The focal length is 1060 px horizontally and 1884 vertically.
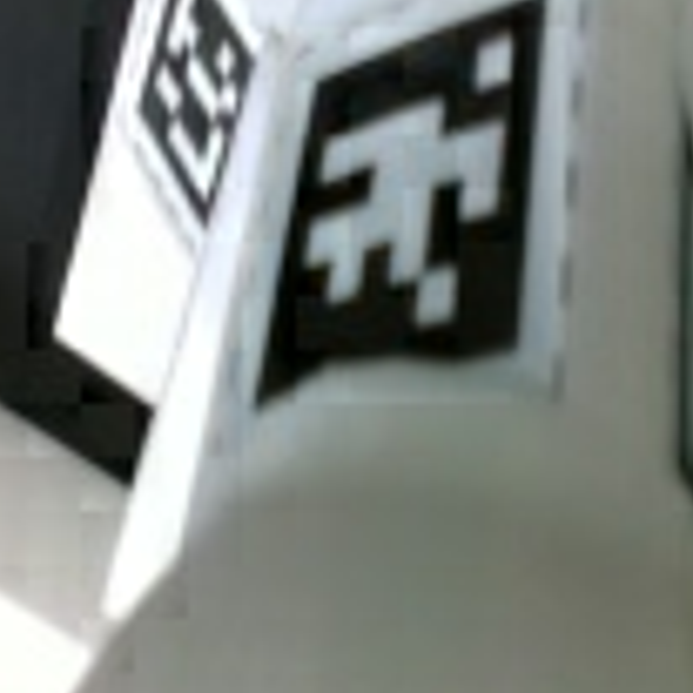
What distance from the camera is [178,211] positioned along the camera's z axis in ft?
0.564

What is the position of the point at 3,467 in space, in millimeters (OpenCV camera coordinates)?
(-67, 13, 205)

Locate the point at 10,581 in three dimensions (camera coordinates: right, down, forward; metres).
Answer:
(-0.061, 0.024, 0.191)

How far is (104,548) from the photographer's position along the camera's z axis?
0.680 ft

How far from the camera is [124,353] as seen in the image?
7.37 inches

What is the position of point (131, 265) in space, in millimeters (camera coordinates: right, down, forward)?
(-37, -8, 182)

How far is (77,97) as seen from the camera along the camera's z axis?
0.195 metres

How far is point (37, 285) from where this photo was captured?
0.677ft

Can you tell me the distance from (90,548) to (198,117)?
0.062 meters

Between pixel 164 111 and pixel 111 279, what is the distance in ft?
0.073

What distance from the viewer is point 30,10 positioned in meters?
0.190

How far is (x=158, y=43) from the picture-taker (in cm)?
17.2

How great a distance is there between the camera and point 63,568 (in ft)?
0.654

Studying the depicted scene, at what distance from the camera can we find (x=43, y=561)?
0.198 metres
